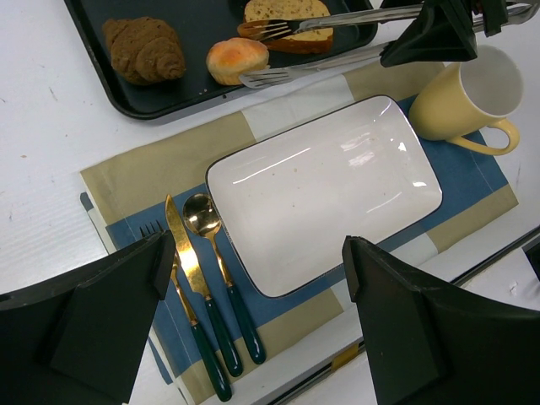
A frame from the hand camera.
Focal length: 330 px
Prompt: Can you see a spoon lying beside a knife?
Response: Yes, a gold spoon with a dark green handle lies next to the knife.

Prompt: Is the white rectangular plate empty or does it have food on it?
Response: Empty.

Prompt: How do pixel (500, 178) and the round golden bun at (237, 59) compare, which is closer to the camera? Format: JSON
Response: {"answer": "round golden bun at (237, 59)"}

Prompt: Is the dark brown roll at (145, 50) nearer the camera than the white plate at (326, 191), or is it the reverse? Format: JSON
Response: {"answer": "dark brown roll"}

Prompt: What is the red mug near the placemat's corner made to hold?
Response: The mug is yellow, and it holds drinks.

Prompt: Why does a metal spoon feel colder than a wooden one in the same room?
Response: Metal conducts heat away from your hand faster than wood does.

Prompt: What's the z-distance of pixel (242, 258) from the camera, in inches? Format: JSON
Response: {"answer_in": 13.0}

